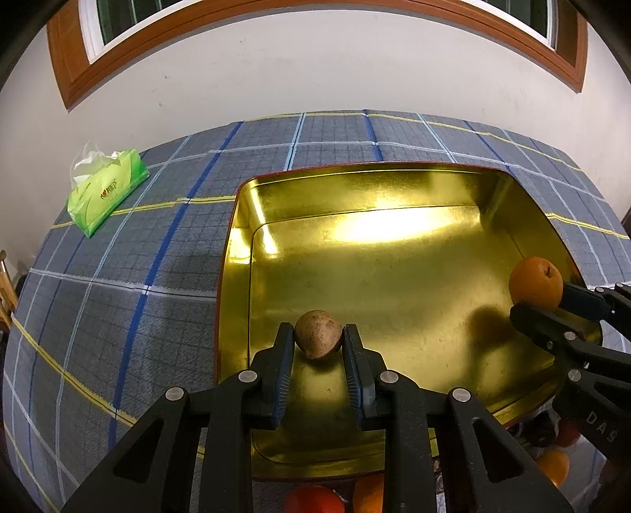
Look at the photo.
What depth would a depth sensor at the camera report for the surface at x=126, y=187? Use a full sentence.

The estimated depth of the surface at x=126, y=187 from the camera is 25.4 centimeters.

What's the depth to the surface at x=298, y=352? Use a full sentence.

The distance between the camera and the surface at x=298, y=352 comes out to 13.8 centimeters.

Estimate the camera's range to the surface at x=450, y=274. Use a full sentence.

The camera sees the surface at x=450, y=274 at a depth of 16.3 centimeters.

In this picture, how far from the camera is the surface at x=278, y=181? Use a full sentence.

From the lens, the surface at x=278, y=181 is about 16.4 centimeters away.

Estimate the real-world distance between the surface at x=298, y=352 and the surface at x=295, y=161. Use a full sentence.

In the real scene, the surface at x=298, y=352 and the surface at x=295, y=161 are separated by 21.0 centimeters, point to point.

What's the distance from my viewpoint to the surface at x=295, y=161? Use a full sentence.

The surface at x=295, y=161 sits 25.9 centimeters from the camera.

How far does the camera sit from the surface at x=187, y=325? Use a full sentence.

From the lens, the surface at x=187, y=325 is about 15.2 centimeters away.

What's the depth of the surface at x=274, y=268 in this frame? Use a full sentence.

In this image, the depth of the surface at x=274, y=268 is roughly 17.4 centimeters.

